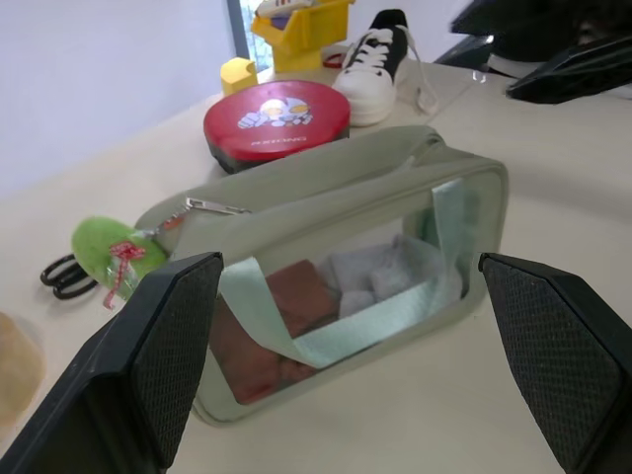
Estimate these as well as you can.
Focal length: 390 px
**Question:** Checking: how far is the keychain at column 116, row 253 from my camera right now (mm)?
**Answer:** 232 mm

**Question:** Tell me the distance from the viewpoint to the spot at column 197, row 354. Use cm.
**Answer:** 8.2 cm

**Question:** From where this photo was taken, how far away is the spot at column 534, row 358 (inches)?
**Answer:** 3.1 in

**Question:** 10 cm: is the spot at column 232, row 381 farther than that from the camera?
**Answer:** yes

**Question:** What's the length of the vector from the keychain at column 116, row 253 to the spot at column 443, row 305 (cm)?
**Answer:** 23.9 cm

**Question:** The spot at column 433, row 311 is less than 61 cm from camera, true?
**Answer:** yes

